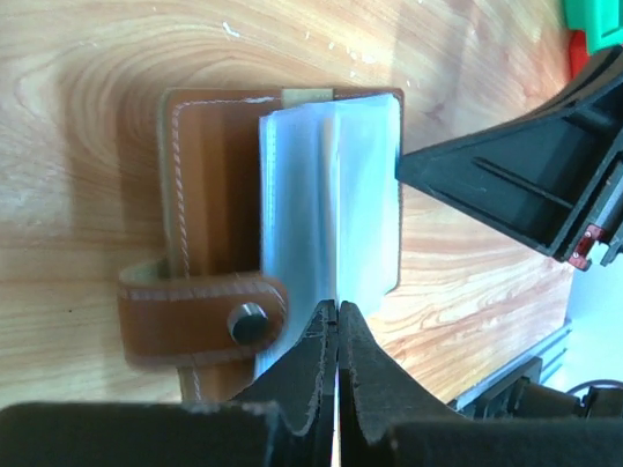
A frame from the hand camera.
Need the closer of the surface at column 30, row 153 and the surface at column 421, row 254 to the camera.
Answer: The surface at column 30, row 153 is nearer.
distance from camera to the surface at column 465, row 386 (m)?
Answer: Roughly 0.403 metres from the viewpoint.
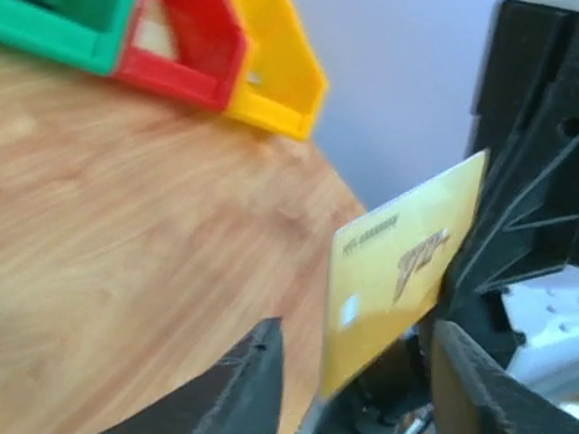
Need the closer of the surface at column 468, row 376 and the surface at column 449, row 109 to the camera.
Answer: The surface at column 468, row 376 is nearer.
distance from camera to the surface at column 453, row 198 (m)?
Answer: Roughly 0.199 metres from the viewpoint.
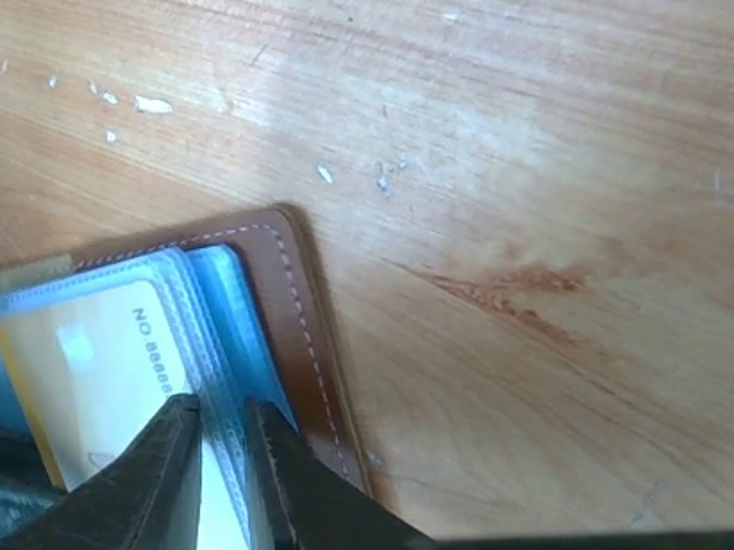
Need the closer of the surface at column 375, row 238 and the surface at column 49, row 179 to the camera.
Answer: The surface at column 375, row 238 is nearer.
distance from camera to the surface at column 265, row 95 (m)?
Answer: Roughly 0.131 metres from the viewpoint.
